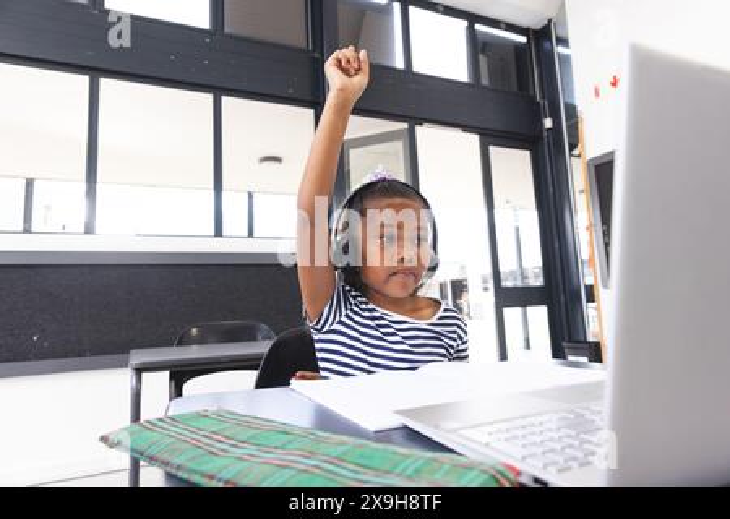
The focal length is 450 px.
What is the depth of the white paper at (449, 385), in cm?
56.5
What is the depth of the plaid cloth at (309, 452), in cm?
30.8
